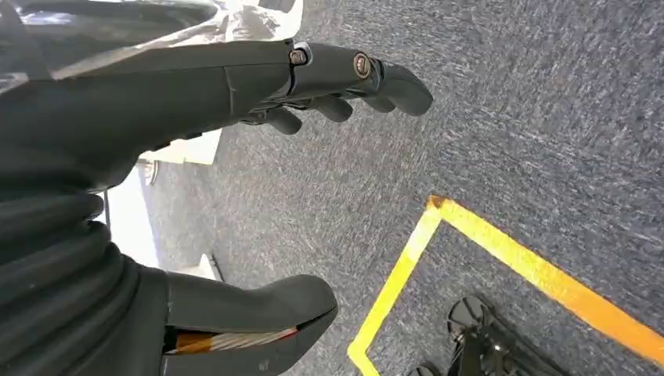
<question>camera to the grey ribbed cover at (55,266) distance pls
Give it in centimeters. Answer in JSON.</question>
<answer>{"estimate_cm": 14.2}</answer>
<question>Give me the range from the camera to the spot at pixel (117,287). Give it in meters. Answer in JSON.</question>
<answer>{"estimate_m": 0.164}</answer>
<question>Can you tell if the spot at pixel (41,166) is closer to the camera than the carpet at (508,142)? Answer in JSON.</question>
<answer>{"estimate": true}</answer>
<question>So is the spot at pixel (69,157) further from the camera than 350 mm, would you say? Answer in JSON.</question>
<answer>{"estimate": false}</answer>
